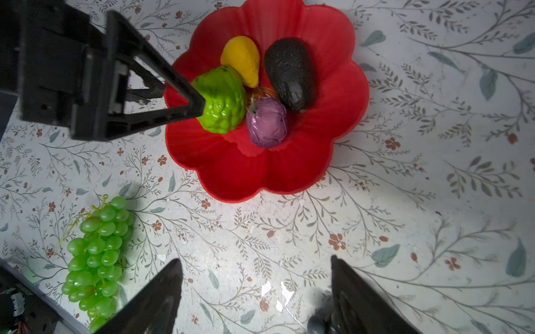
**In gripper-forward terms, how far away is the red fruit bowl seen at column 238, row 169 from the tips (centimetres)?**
15.8 centimetres

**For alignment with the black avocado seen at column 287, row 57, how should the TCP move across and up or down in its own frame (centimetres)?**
3.6 centimetres right and 9.2 centimetres up

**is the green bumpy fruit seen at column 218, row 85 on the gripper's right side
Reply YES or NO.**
NO

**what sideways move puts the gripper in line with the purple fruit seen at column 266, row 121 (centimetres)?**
1.2 centimetres right

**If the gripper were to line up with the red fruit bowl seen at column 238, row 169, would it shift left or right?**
Left

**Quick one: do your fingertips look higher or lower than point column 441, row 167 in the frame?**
Lower

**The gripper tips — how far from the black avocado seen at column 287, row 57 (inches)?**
8.1 inches

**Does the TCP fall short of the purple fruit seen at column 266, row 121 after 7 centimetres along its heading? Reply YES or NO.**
YES

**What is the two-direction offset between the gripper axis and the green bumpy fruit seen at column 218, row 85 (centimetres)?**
4.4 centimetres left and 6.5 centimetres up

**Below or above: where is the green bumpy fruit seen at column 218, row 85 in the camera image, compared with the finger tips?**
Above

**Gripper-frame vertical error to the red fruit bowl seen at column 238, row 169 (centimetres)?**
3.3 centimetres down

